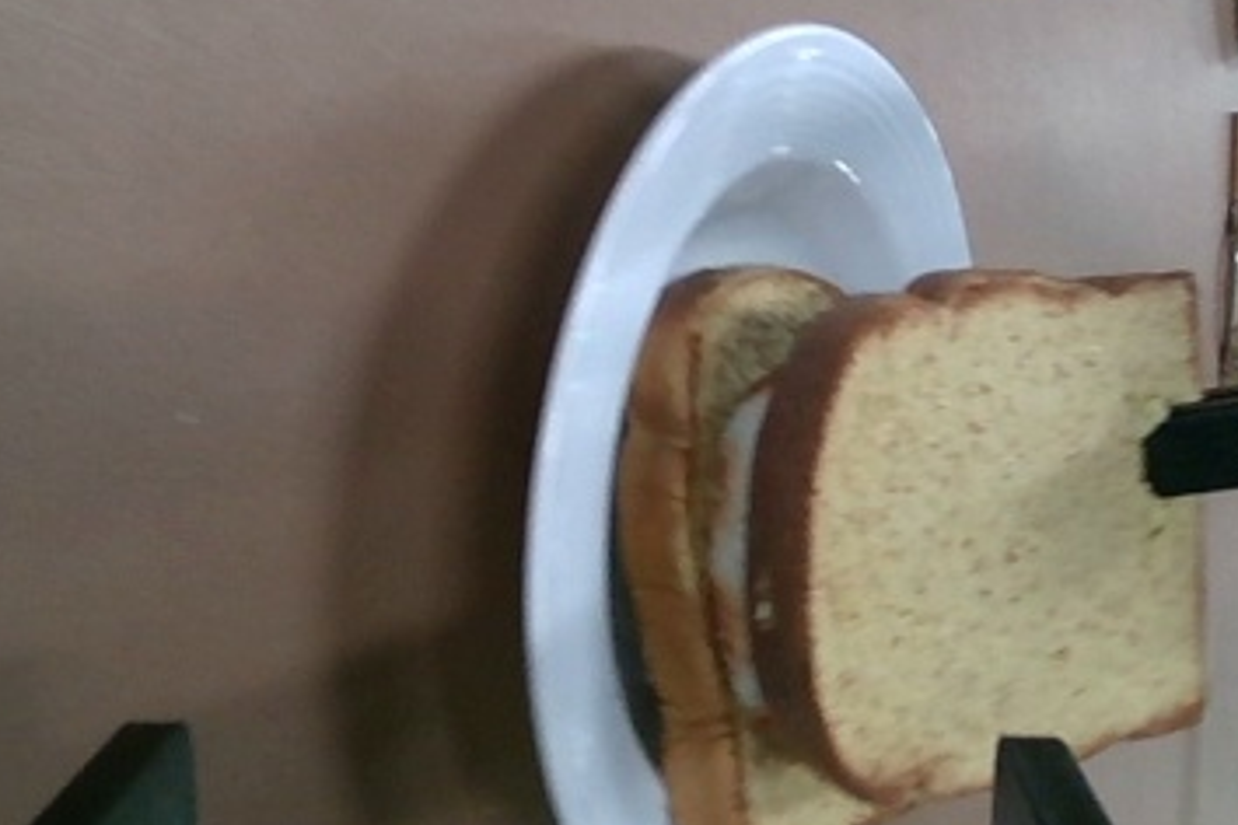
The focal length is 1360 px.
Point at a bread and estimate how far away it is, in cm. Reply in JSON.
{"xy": [970, 571], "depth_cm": 30.1}
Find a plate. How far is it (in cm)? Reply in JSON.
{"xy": [792, 159], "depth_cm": 32.4}
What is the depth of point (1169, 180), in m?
0.760
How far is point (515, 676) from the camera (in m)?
0.287
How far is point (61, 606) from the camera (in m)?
0.196
